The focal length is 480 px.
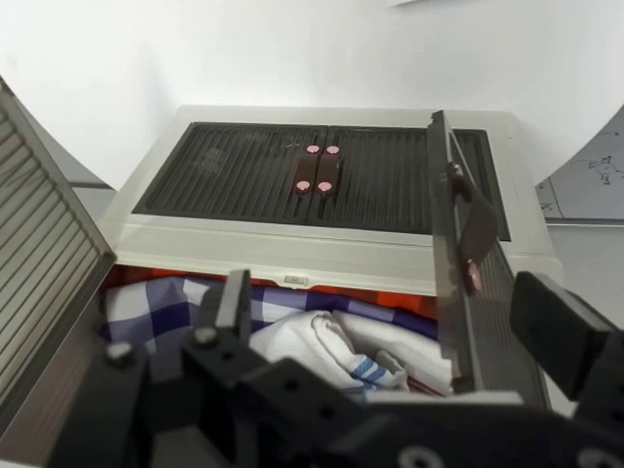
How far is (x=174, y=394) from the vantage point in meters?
0.109

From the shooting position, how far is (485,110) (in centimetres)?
62.9

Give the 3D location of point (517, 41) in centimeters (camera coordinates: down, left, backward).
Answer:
(-22.4, -23.8, -56.8)

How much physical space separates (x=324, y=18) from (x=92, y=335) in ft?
1.479

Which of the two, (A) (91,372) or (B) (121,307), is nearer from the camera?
(A) (91,372)

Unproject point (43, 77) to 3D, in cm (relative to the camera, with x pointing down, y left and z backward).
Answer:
(-23.9, 40.8, -70.5)

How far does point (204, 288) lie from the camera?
492 mm

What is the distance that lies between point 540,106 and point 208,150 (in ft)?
1.383

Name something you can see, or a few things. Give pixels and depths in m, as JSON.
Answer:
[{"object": "checked cloth", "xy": [153, 312], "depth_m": 0.499}, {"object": "white cloth", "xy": [309, 338], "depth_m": 0.450}]

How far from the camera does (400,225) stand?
47.5cm

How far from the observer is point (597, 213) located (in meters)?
0.858

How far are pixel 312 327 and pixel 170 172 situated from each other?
267 mm

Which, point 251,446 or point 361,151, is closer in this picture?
point 251,446

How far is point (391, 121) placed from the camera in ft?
2.036

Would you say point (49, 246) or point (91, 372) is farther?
point (49, 246)

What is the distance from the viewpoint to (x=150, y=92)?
693mm

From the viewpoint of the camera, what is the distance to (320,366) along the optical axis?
0.456 metres

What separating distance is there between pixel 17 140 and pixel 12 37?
16.06 inches
